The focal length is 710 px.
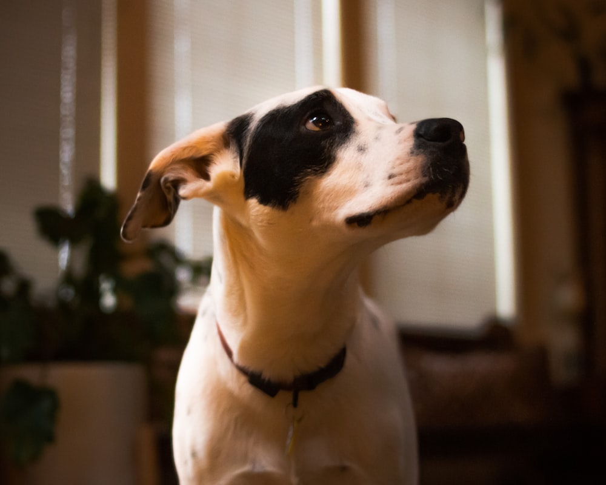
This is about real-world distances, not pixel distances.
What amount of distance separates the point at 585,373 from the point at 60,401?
4.15 meters

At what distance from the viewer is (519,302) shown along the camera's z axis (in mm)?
5660

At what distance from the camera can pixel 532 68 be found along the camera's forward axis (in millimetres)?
5879

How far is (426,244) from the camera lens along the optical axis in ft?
16.7

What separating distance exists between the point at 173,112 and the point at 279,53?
3.08 ft

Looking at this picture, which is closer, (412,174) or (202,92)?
(412,174)

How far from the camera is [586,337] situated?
17.6ft

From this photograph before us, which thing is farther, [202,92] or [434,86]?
[434,86]

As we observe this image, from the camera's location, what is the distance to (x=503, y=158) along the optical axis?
568 cm

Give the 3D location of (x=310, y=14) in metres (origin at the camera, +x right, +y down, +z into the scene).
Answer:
(0.05, -1.47, 4.58)

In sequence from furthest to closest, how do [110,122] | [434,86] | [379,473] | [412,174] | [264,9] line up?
1. [434,86]
2. [264,9]
3. [110,122]
4. [379,473]
5. [412,174]

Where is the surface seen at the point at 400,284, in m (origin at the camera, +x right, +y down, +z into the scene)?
(0.67, 0.29, 4.87)

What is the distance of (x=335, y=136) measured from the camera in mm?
1156

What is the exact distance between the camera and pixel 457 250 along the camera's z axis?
207 inches

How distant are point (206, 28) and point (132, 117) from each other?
75 cm

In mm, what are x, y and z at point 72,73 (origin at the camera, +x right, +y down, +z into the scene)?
(-1131, -828, 3477)

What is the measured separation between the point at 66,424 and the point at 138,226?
1487 mm

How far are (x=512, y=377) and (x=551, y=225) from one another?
78.9 inches

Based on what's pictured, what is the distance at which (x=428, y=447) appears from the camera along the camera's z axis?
3.59 m

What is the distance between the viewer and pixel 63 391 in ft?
8.13

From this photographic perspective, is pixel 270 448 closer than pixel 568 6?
Yes

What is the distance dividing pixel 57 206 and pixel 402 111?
108 inches

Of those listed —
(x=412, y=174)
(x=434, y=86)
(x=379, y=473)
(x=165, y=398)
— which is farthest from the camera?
(x=434, y=86)
